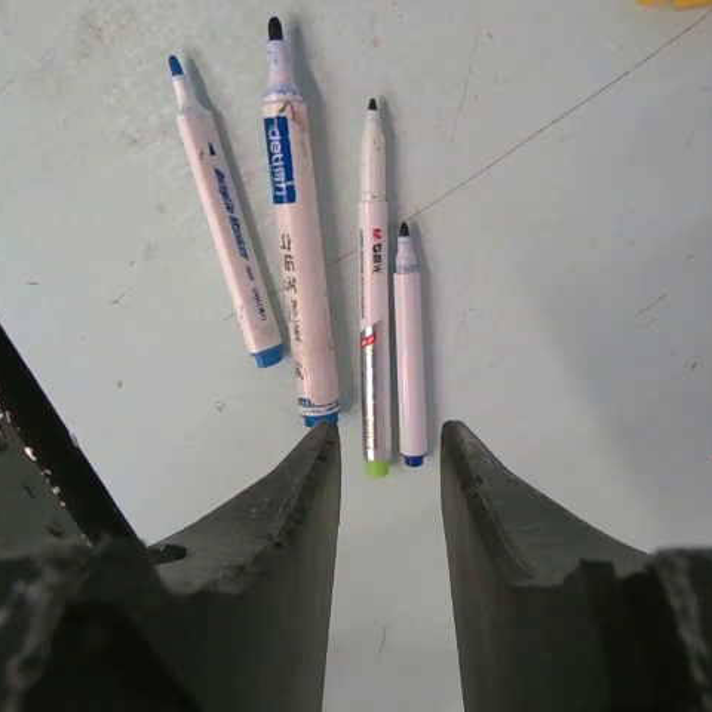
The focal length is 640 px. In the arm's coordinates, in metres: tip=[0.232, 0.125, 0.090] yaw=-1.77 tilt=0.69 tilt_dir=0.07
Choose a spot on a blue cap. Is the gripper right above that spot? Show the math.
Blue cap: at (269, 356)
Going straight down, the gripper lands at: (442, 355)
Offset right in the picture ≈ -0.063 m
Offset up in the picture ≈ -0.001 m
Picture right, in the arm's axes = (cos(yaw), sin(yaw)) = (cos(-1.77), sin(-1.77)) = (-0.198, -0.980)
Picture up, in the arm's axes = (-sin(yaw), cos(yaw)) = (0.980, -0.198)
Move = offset right × picture right + offset up × picture up = -0.063 × (-0.198, -0.980) + (-0.001) × (0.980, -0.198) = (0.011, 0.062) m
Target = tip + move = (0.232, 0.125) + (0.011, 0.062) = (0.243, 0.187) m
Distance to move = √(0.011² + 0.062²) = 0.063 m
Lined up (within 0.02 m)? 0.063 ≥ 0.02, so no
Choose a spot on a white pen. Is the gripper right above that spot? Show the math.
White pen: at (203, 147)
Going straight down, the gripper lands at: (442, 355)
Offset right in the picture ≈ -0.081 m
Offset up in the picture ≈ 0.073 m
Picture right, in the arm's axes = (cos(yaw), sin(yaw)) = (cos(-1.77), sin(-1.77)) = (-0.198, -0.980)
Picture up, in the arm's axes = (-sin(yaw), cos(yaw)) = (0.980, -0.198)
Move = offset right × picture right + offset up × picture up = -0.081 × (-0.198, -0.980) + 0.073 × (0.980, -0.198) = (0.088, 0.065) m
Target = tip + move = (0.232, 0.125) + (0.088, 0.065) = (0.320, 0.190) m
Distance to move = √(0.088² + 0.065²) = 0.109 m
Lined up (within 0.02 m)? 0.109 ≥ 0.02, so no
